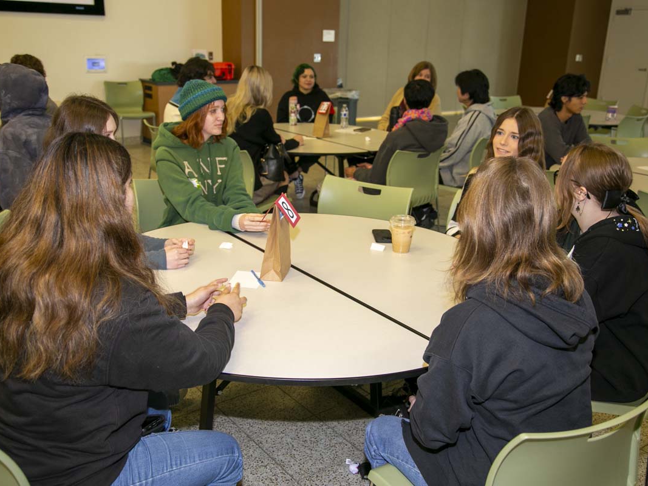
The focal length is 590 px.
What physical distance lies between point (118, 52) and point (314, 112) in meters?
3.22

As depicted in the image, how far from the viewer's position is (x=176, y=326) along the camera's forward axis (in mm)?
1271

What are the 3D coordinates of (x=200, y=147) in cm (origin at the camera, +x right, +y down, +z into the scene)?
(-57, -44, 268)

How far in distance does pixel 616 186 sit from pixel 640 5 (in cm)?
1215

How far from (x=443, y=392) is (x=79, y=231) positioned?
817 millimetres

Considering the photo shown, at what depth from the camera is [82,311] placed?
1.13 m

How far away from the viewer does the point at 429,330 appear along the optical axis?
169 cm

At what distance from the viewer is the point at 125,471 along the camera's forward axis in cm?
132

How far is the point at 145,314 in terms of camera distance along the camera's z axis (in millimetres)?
1193

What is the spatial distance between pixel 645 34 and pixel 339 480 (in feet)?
41.6

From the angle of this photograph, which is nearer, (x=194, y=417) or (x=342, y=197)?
(x=194, y=417)

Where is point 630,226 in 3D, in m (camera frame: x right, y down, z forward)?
(0.95, -0.05, 1.84)

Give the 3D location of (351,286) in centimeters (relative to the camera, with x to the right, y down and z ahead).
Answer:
(9, 15, 198)

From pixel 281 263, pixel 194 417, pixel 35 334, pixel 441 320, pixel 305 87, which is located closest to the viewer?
pixel 35 334

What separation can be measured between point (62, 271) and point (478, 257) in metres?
0.88

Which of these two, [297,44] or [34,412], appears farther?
[297,44]

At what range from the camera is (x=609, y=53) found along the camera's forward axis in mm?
12279

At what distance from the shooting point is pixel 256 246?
231cm

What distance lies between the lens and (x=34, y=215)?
1153 mm

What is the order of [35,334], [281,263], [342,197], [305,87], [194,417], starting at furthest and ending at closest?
[305,87]
[342,197]
[194,417]
[281,263]
[35,334]

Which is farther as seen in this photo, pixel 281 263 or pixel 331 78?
pixel 331 78

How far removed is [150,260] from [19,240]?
2.68 ft

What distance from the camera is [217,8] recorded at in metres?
8.07
